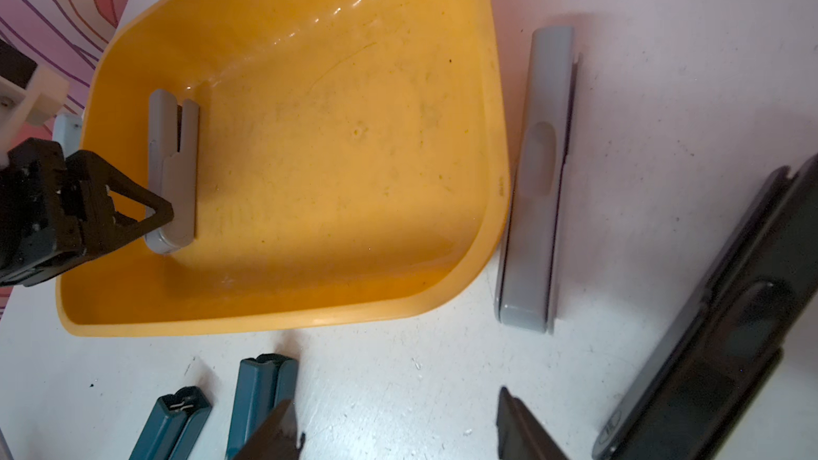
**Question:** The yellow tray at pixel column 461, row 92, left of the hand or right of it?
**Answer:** right

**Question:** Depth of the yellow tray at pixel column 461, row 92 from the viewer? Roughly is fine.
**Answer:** 23 centimeters

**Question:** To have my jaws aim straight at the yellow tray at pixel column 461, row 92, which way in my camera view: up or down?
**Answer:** up

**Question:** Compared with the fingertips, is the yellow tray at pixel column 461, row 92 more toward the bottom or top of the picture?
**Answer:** top

